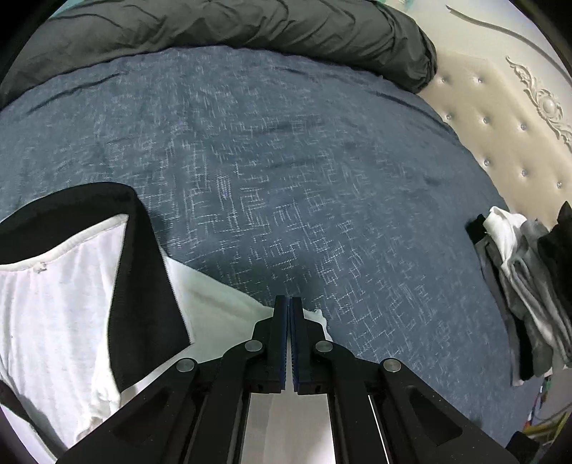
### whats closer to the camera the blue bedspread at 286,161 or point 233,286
Point 233,286 is in front.

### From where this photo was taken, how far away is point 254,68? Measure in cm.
Somewhere near 33.2 cm.

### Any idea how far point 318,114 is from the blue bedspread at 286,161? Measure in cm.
My estimate is 11.5 cm.

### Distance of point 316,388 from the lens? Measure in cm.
Around 7.0 cm.

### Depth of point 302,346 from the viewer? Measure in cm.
8.7 cm from the camera.

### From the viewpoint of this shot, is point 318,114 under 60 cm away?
Yes

